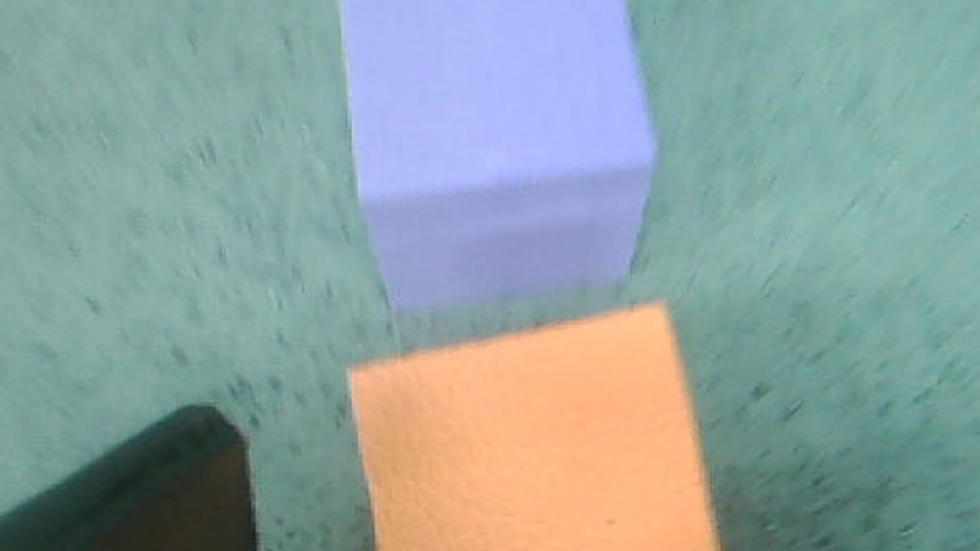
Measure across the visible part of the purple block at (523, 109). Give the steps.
True size ≈ 6.0 cm
Edges: (353, 132), (644, 94)
Apparent size = √((644 - 353)² + (132 - 94)²) = 293 px
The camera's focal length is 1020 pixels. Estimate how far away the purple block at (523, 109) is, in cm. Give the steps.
Depth = focal length · true size / apparent size = 1020 · 6.0 / 293 = 20.9 cm
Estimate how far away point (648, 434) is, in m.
0.18
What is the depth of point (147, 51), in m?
0.28
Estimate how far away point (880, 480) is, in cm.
24.7
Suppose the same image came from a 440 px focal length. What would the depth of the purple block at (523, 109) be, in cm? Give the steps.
Depth = focal length · true size / apparent size = 440 · 6.0 / 293 = 9.0 cm
